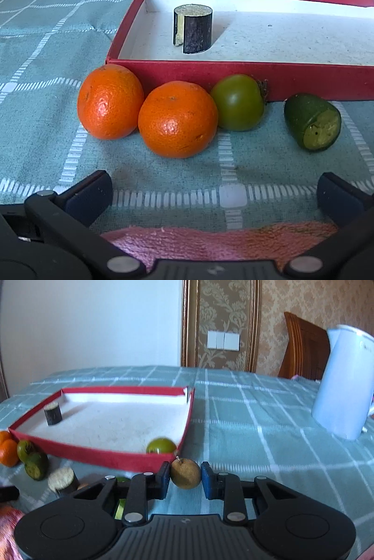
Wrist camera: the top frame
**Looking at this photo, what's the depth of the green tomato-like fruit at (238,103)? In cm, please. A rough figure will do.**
18 centimeters.

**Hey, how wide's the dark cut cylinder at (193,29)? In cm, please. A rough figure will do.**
3 centimeters.

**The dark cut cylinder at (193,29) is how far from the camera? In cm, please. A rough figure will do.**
26 centimeters.

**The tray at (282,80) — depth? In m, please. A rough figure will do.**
0.21 meters.

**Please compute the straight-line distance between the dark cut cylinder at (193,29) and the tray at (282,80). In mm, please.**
94 millimeters.

